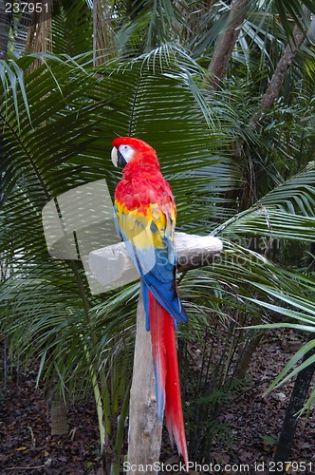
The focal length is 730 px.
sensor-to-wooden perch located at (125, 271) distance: 2.05 m
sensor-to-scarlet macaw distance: 1.88 m
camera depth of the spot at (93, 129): 2.22 m
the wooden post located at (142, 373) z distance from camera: 1.91 m
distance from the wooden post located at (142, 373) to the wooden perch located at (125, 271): 0.30 m
